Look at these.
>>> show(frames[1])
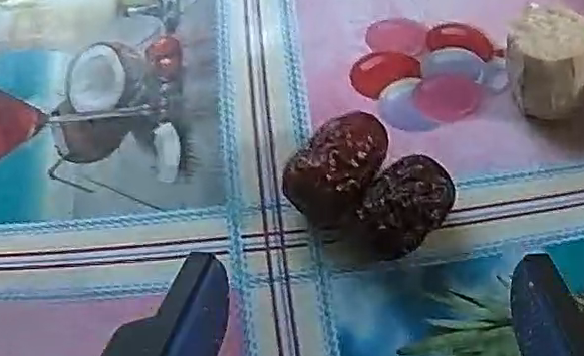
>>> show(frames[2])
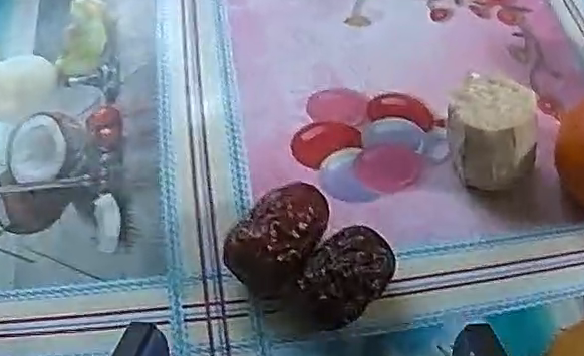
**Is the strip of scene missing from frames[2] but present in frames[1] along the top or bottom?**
bottom

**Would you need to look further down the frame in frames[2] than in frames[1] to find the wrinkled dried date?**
yes

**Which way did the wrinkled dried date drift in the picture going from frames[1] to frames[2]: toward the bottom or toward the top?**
toward the bottom

